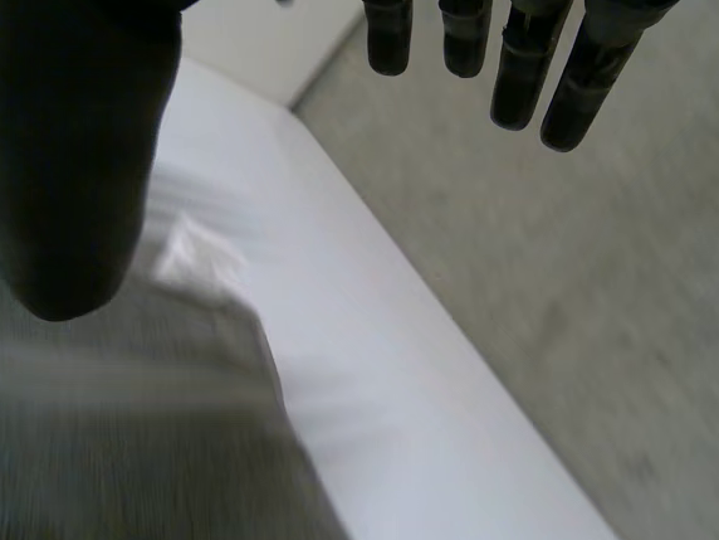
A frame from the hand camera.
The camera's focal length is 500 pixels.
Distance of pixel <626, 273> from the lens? Pixel <626, 273> sits about 58.3 cm away.
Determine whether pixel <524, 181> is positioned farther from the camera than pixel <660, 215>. Yes
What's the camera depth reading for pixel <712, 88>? Close to 52.6 cm.
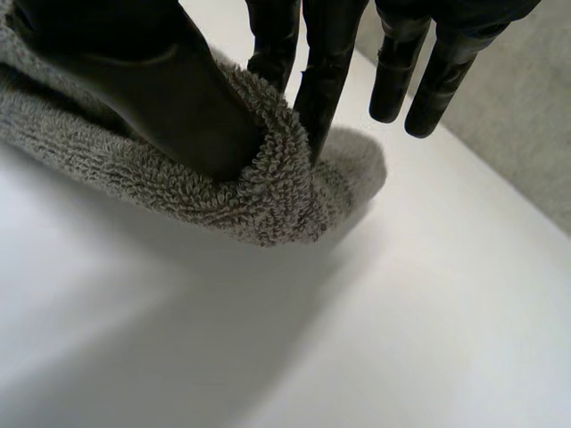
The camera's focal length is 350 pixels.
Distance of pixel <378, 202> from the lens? Pixel <378, 202> sits about 39.2 cm away.
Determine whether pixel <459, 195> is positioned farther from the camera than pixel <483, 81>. No
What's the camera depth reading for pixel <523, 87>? Close to 54.4 cm.
